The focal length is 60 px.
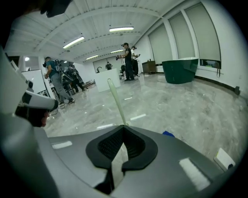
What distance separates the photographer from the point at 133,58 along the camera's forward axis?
9.012ft

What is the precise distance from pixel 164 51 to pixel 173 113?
3333 mm

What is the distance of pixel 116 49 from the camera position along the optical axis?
14.912 ft

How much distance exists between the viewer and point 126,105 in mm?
749

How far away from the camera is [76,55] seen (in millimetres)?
3328

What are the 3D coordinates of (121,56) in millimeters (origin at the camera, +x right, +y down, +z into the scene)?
(-95, -1515, 1932)

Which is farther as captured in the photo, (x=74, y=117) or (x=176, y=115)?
(x=74, y=117)

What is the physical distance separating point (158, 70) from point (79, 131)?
3943 millimetres

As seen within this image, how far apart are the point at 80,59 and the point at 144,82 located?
5943mm

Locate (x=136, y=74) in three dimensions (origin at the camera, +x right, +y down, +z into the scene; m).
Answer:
(0.656, -1.186, 3.017)

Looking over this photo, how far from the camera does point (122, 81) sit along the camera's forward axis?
255.9 centimetres

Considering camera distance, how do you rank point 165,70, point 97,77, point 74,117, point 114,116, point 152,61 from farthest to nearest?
point 152,61 → point 97,77 → point 165,70 → point 74,117 → point 114,116

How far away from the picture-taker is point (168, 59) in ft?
7.18

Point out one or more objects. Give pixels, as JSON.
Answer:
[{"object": "green tub", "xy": [180, 71]}, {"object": "toilet brush", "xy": [116, 100]}, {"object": "floor", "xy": [186, 104]}]

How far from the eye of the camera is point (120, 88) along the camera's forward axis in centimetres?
155.4

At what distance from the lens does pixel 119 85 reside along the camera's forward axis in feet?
5.89

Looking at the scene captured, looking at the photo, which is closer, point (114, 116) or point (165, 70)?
point (114, 116)

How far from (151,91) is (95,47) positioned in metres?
5.07
